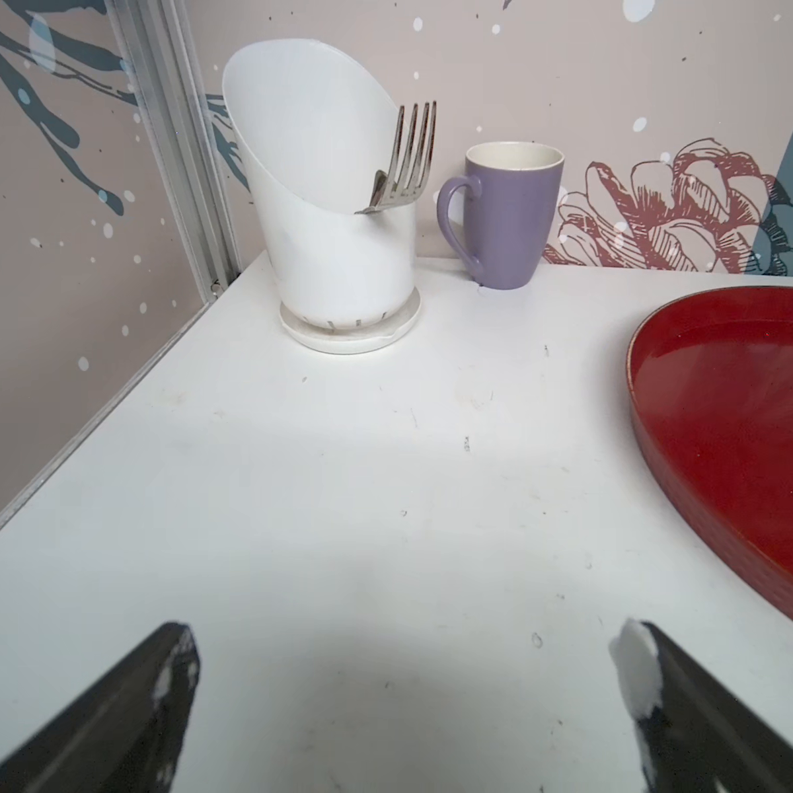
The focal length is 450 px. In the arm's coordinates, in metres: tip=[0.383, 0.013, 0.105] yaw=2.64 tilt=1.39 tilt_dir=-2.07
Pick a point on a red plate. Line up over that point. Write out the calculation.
Red plate: at (787, 386)
Going straight down, the gripper lands at: (414, 781)
Gap right in the image ≈ 0.256 m
Gap up in the image ≈ 0.195 m
Image right, in the arm's axes = (cos(yaw), sin(yaw)) = (cos(2.64), sin(2.64)) = (-0.877, 0.481)
Image up, in the arm's axes = (-sin(yaw), cos(yaw)) = (-0.481, -0.877)
Move = gap right * image right + gap up * image up = 0.256 * (-0.877, 0.481) + 0.195 * (-0.481, -0.877) = (-0.318, -0.048) m
New position = tip + move = (0.383, 0.013) + (-0.318, -0.048) = (0.065, -0.035) m
Distance to move = sqrt((-0.318)^2 + (-0.048)^2) = 0.322 m
Lined up to begin with (within 0.02 m)? 0.322 >= 0.02, so no
